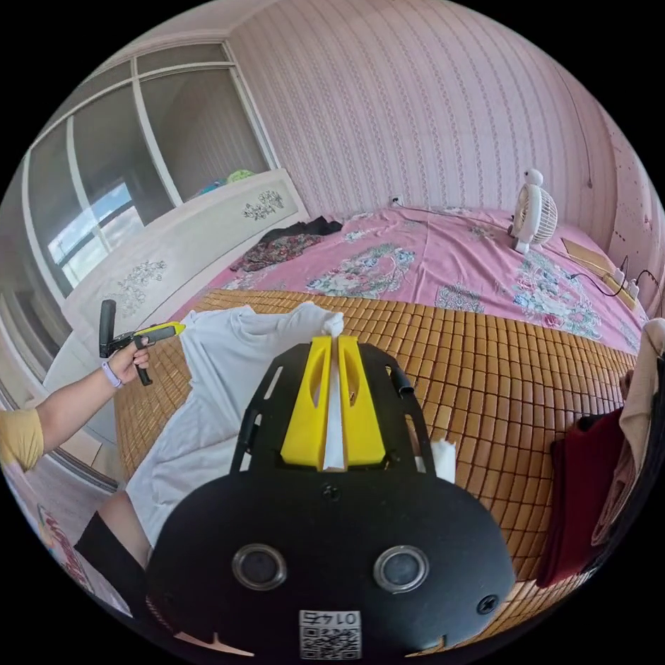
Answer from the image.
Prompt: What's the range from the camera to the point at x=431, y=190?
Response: 117.5 centimetres

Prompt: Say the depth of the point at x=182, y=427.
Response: 41.1 centimetres

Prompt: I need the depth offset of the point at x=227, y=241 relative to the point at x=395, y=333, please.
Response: 82.7 centimetres

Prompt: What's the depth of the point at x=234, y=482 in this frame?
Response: 4.3 centimetres

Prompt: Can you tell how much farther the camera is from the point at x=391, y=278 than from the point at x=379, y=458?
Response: 59.1 centimetres

